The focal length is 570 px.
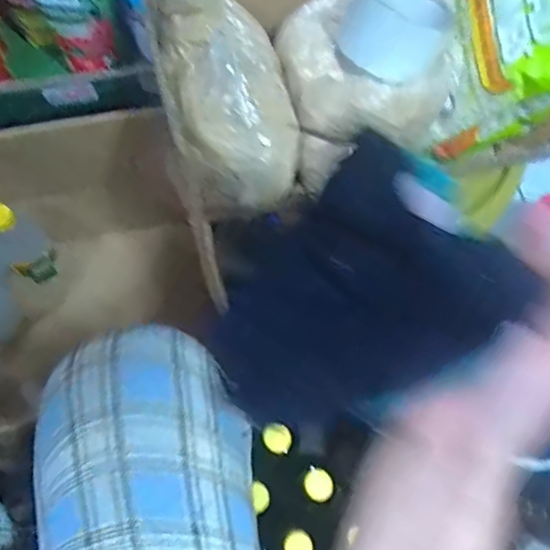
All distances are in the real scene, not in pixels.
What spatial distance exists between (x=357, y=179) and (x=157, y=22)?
271 millimetres

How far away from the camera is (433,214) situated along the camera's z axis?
0.262 meters

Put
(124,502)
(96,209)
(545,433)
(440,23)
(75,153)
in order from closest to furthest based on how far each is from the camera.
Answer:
(545,433)
(124,502)
(440,23)
(75,153)
(96,209)

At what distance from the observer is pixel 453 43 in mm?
464

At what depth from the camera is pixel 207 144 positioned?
0.433m

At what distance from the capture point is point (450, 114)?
48.5 centimetres

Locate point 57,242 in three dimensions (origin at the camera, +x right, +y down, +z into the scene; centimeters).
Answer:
(-30.7, -4.6, 79.6)

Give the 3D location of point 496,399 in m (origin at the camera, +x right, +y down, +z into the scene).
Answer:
(0.097, 0.055, 0.255)

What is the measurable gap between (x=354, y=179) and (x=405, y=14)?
20.9cm

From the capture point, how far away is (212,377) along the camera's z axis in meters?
0.334

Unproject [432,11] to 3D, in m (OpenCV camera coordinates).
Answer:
(0.123, -0.207, 0.464)

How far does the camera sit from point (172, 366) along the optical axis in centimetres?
31.6

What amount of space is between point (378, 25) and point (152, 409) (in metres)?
0.342

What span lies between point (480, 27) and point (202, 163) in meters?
0.242

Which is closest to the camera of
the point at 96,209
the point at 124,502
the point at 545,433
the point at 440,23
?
the point at 545,433

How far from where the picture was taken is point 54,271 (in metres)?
0.793

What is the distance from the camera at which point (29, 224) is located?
751 millimetres

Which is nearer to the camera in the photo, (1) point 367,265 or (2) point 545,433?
(2) point 545,433

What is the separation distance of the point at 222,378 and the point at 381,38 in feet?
0.970

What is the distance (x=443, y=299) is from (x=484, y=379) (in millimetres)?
40

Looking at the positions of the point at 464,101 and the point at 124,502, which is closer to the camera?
the point at 124,502

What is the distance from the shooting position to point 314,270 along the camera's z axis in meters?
0.332

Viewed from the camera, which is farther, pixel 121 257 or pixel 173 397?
pixel 121 257
